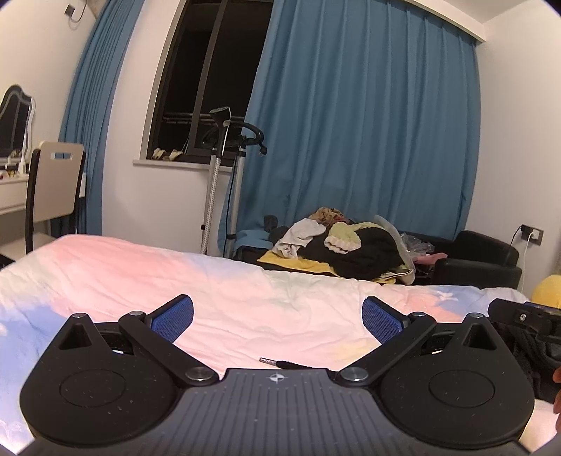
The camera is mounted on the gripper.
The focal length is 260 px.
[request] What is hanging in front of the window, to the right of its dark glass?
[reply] A long curtain.
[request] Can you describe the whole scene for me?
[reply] This looks like a bedroom seen from over a large bed with a pale, pastel-coloured cover, with black gripper parts in the foreground. Behind the bed are a tall window with blue curtains, a pile of clothes and a stand with two upright poles. A chair stands by a desk on the left, and the walls are white.
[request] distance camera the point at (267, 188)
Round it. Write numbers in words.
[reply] Five feet
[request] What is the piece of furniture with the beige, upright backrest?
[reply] A chair.
